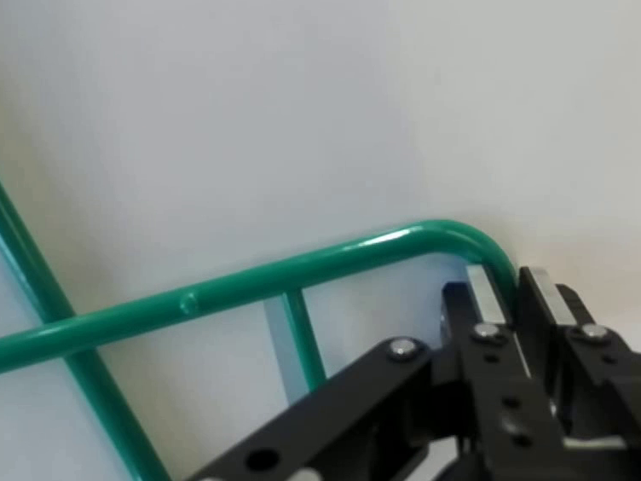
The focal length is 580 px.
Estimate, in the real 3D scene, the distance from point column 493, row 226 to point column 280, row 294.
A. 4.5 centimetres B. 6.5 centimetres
B

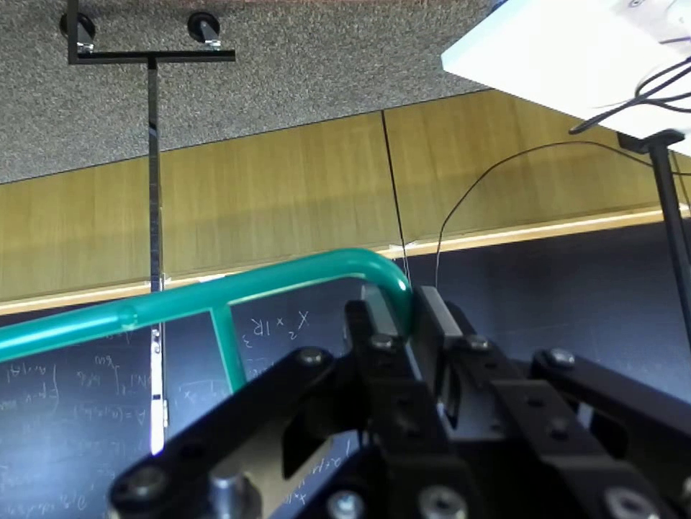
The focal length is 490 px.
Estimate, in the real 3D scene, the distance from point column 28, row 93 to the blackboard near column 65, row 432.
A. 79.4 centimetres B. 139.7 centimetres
B

